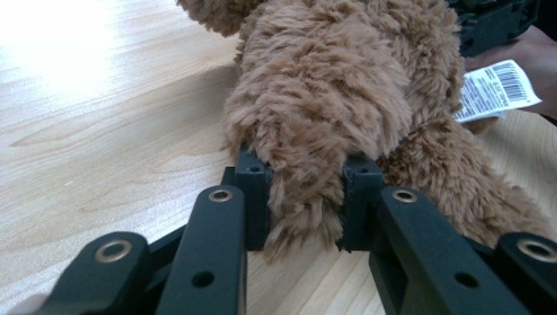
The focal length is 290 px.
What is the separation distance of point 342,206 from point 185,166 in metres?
0.119

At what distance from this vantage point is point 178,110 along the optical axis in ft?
0.660

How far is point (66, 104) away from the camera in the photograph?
0.584 feet

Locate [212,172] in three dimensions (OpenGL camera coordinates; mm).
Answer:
(-41, -10, -181)

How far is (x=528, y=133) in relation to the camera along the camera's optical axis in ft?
1.094

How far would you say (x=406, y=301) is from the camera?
60 millimetres

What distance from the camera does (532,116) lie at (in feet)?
1.194

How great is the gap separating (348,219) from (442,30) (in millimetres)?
99

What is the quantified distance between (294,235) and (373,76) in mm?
60

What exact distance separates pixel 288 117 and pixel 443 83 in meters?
0.082

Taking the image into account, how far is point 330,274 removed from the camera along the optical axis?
0.540 feet

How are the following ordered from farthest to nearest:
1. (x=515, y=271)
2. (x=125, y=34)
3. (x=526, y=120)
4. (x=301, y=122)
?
(x=526, y=120), (x=125, y=34), (x=301, y=122), (x=515, y=271)

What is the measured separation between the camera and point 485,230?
0.404 ft

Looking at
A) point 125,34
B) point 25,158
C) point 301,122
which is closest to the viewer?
point 301,122

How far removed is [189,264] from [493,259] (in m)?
0.065

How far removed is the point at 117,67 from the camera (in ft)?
0.679

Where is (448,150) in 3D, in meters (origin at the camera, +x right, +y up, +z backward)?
(0.078, 0.003, -0.129)

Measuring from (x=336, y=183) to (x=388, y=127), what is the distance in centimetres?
2.9

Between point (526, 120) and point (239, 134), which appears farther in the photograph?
point (526, 120)

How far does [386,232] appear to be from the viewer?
7.2cm

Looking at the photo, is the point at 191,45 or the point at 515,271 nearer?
the point at 515,271

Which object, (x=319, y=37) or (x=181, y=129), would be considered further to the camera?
(x=181, y=129)

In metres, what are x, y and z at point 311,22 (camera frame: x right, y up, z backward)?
(0.013, 0.052, -0.109)
